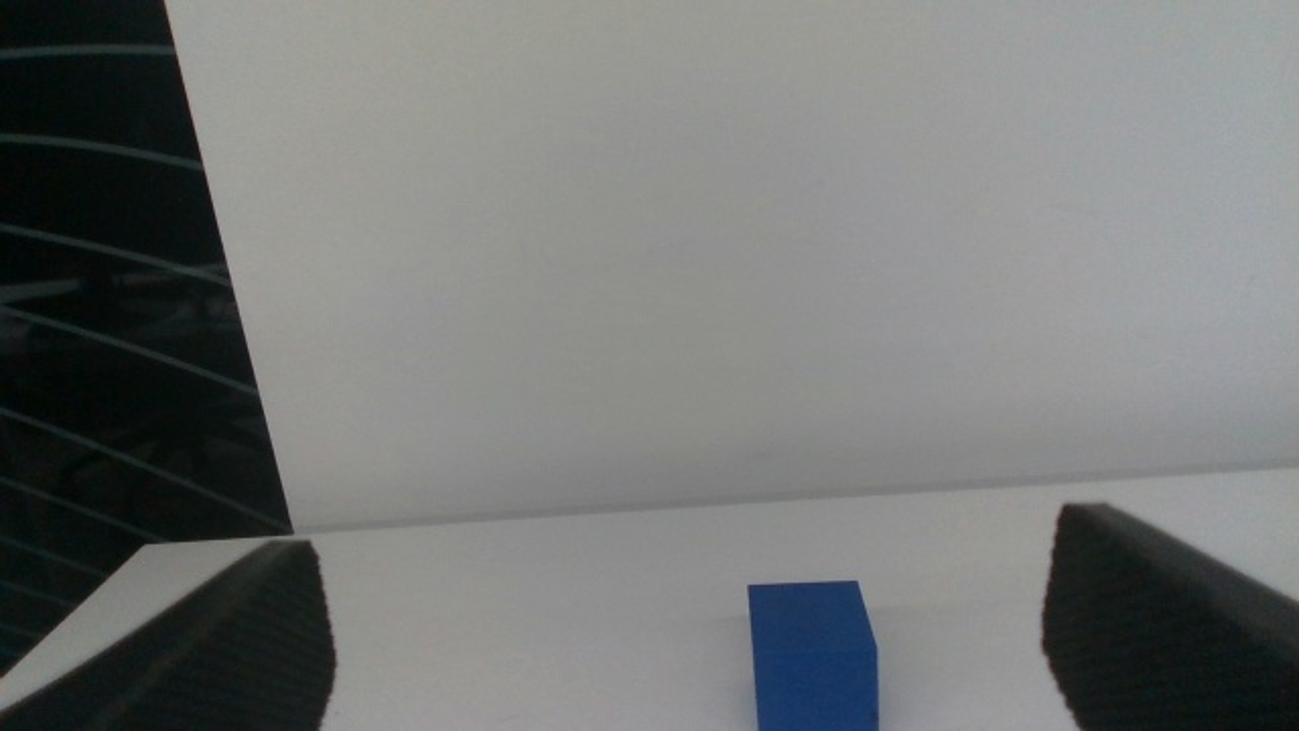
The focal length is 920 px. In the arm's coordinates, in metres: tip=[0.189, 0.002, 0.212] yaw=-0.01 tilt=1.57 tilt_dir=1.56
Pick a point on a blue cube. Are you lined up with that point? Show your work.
Blue cube: at (814, 650)
Spot straight below the gripper: below the image
Offset right in the image ≈ 0.054 m
Offset up in the image ≈ 0.199 m
Image right, in the arm's axes = (cos(yaw), sin(yaw)) = (cos(-0.01), sin(-0.01)) = (1.000, -0.010)
Image up, in the arm's axes = (-sin(yaw), cos(yaw)) = (0.010, 1.000)
Move = offset right * image right + offset up * image up = 0.054 * (1.000, -0.010) + 0.199 * (0.010, 1.000) = (0.056, 0.198) m
Goal = tip + move = (0.189, 0.002) + (0.056, 0.198) = (0.245, 0.200) m
Length of the move = sqrt(0.056^2 + 0.198^2) = 0.206 m
Lined up (within 0.02 m)? 0.206 >= 0.02, so no
